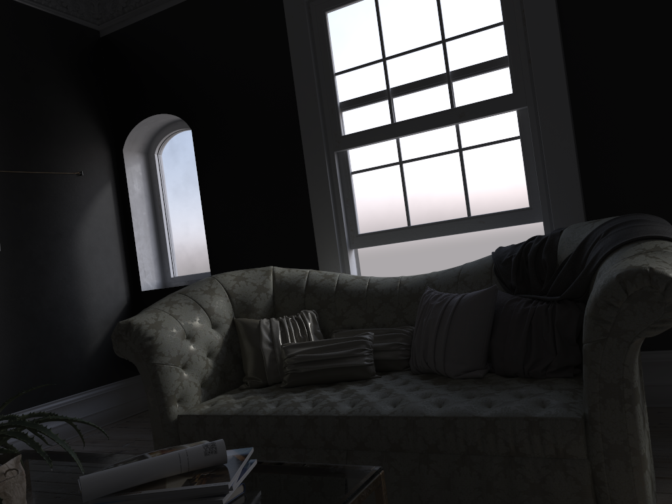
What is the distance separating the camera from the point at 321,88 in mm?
4244

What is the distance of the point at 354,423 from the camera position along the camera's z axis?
2.54 m

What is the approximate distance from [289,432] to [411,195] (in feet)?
6.55

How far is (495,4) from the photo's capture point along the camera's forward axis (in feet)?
12.1

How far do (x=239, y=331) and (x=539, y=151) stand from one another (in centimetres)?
214

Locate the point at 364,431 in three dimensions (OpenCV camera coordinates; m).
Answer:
(0.12, 0.72, 2.51)

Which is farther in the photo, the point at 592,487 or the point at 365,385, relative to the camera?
the point at 365,385

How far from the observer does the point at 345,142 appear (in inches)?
165

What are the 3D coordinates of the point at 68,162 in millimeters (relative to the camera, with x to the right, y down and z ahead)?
(-2262, -856, 4922)

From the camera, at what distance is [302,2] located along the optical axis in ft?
13.9

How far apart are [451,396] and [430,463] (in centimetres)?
30

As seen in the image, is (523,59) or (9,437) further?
(523,59)

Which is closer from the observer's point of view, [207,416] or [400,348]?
[207,416]

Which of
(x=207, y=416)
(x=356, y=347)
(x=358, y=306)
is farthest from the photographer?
(x=358, y=306)

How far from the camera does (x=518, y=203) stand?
3.73 meters

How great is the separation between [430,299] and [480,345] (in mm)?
409

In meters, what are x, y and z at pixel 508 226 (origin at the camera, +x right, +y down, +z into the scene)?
(1.11, -0.24, 3.75)

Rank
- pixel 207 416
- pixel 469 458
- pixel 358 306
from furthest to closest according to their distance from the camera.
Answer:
pixel 358 306 > pixel 207 416 > pixel 469 458

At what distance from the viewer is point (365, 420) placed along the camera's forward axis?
252 centimetres

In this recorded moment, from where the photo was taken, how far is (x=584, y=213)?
11.4ft

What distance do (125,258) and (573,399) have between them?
422cm

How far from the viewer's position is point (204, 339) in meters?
3.38

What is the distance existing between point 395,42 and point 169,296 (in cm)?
227
